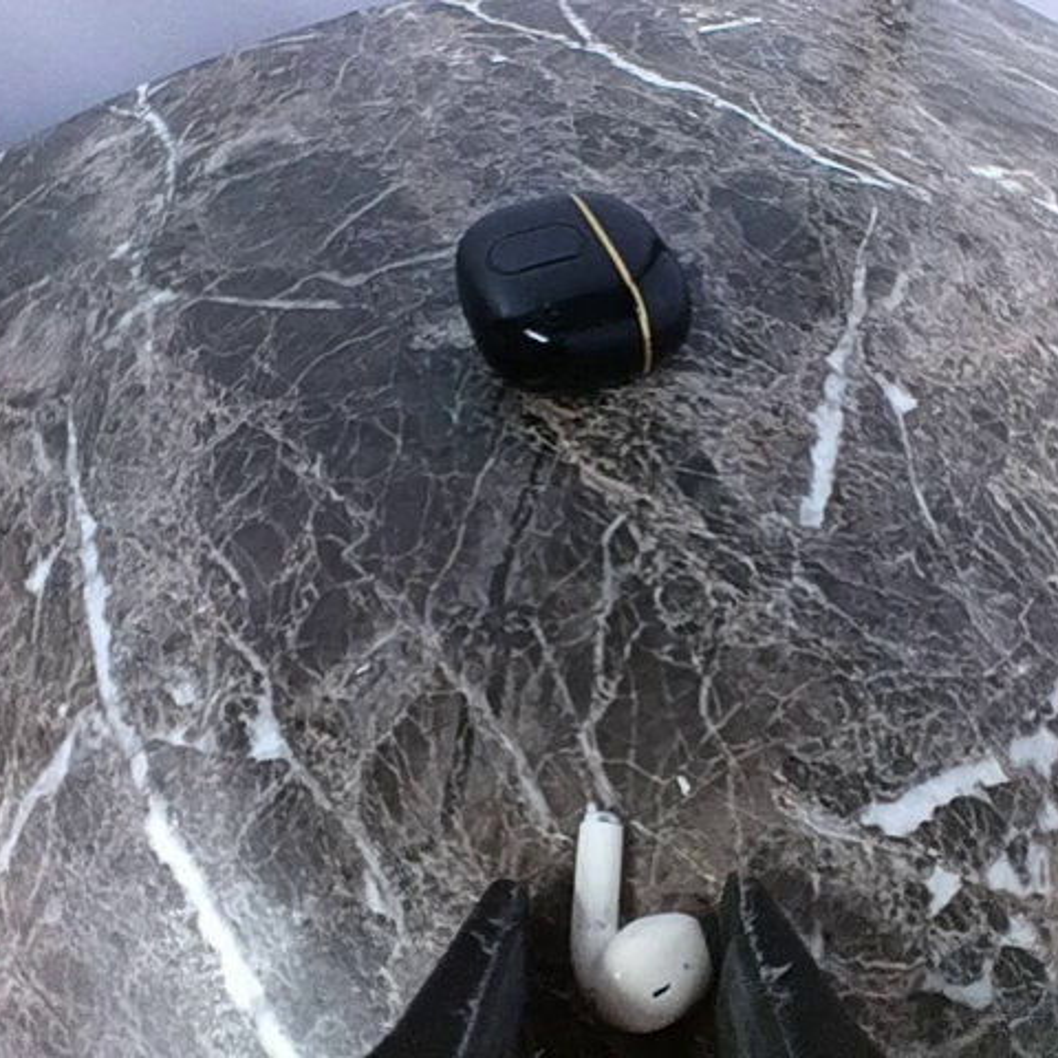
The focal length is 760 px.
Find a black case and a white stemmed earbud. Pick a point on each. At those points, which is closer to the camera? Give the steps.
Black case: at (571, 287), depth ≈ 13.9 cm
White stemmed earbud: at (646, 970), depth ≈ 8.6 cm
Comparison: 8.6 < 13.9
Closer: white stemmed earbud
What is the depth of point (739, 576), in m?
0.129
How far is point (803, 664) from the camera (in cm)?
12.0
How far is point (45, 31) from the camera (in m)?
0.253
